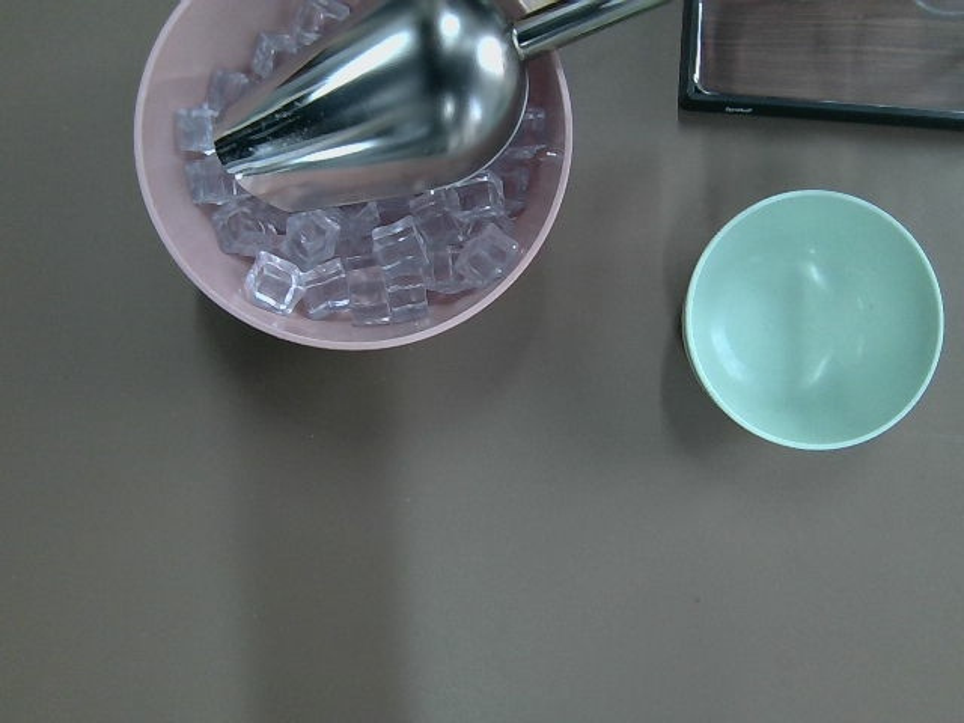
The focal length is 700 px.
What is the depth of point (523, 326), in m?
0.410
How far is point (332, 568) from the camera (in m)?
0.401
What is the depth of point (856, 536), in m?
0.411
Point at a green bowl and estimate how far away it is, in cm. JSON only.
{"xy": [814, 317], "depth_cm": 40.6}
